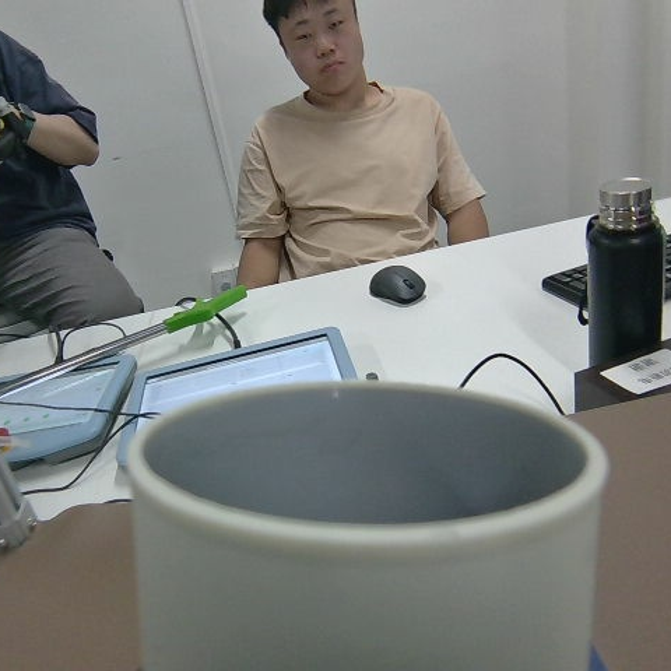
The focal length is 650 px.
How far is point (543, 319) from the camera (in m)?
0.889
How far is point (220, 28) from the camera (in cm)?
211.8
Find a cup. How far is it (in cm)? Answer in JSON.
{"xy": [417, 478], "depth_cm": 15.0}
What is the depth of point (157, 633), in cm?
10.2
